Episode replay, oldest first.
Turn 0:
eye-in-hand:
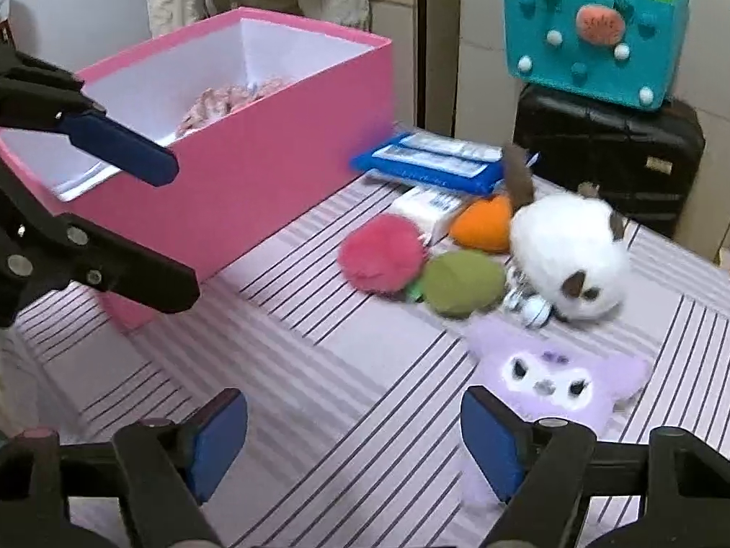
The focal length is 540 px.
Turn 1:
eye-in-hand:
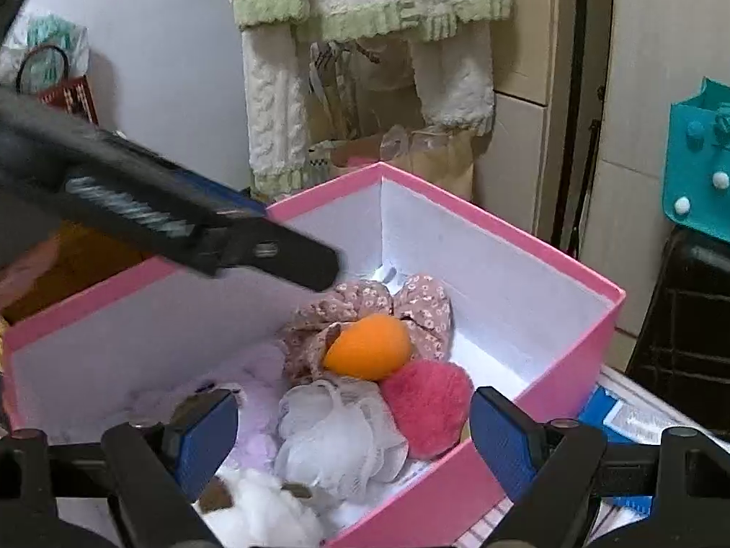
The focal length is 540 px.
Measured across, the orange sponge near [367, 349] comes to 4.7 centimetres.
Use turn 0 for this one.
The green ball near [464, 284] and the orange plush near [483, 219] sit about 6.4 centimetres from each other.
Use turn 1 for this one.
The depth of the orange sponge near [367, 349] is 31.0 centimetres.
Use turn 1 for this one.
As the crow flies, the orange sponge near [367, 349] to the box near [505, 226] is 10.8 centimetres.
